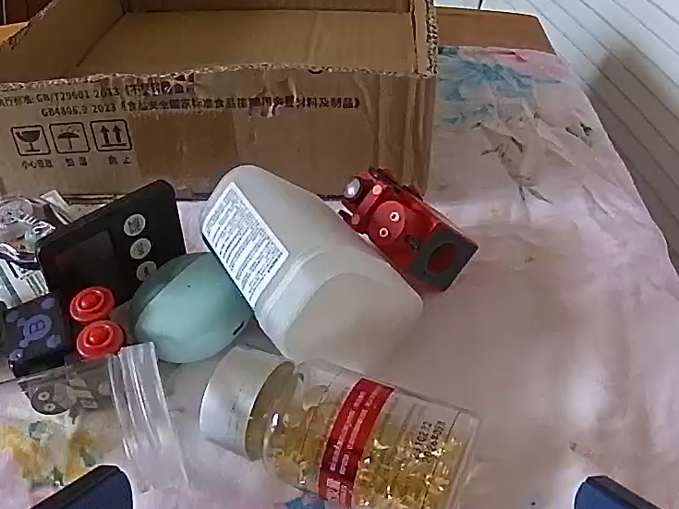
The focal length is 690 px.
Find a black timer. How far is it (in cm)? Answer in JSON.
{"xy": [116, 244], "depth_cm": 29.4}
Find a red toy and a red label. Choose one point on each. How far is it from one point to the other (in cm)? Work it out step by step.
Red toy: at (412, 230), depth ~ 28.9 cm
Red label: at (361, 438), depth ~ 21.8 cm
Difference across the image ~ 7.8 cm
Depth difference = 28.9 - 21.8 = 7.1 cm
Total distance = sqrt(difference across the image**2 + depth difference**2) = sqrt(7.8**2 + 7.1**2) = 10.5 cm
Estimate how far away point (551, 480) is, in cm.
25.3
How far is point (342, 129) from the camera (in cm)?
32.8
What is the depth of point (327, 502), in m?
0.249
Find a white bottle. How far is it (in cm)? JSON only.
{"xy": [315, 262], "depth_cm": 24.4}
